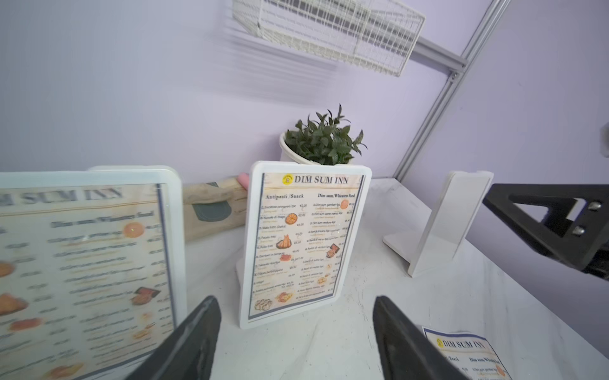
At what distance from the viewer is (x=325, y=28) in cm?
44.3

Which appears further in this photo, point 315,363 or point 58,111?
point 58,111

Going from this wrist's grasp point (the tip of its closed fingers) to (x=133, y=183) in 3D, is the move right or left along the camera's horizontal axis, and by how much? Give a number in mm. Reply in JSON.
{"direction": "left", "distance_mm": 125}

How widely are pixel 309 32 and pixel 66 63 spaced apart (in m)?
0.405

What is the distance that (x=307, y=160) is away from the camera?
409 millimetres

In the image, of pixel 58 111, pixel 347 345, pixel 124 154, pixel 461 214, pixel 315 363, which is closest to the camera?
pixel 315 363

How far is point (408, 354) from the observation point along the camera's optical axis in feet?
0.222

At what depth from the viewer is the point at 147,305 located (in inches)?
8.16

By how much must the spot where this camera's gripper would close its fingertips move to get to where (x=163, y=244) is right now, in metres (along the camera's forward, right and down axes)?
(0.096, -0.122, -0.002)

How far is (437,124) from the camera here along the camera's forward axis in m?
0.752

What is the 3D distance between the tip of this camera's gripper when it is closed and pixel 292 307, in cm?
25.5

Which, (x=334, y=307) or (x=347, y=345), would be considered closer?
(x=347, y=345)

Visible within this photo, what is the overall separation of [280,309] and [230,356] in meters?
0.080

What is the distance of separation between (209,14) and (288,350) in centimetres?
50.2

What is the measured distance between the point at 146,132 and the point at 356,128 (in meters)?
0.524

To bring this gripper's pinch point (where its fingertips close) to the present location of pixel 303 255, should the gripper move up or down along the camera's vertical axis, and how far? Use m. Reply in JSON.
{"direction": "down", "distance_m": 0.037}

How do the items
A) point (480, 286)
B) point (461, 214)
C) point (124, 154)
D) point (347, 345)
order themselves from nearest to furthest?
1. point (347, 345)
2. point (124, 154)
3. point (461, 214)
4. point (480, 286)

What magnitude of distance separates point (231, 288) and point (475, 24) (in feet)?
2.939

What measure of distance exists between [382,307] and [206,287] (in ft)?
1.013

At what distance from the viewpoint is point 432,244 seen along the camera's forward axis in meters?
0.432

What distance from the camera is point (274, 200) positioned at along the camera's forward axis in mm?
243

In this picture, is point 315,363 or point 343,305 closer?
point 315,363

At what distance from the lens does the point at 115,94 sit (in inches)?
14.17

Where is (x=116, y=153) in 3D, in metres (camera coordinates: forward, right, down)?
(0.405, -0.348, -0.061)

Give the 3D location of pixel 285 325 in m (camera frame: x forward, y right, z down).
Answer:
(0.312, -0.021, 0.189)

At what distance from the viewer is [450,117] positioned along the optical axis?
71.6cm

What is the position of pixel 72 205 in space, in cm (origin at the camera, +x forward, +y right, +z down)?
(14.8, -15.8, 1.2)
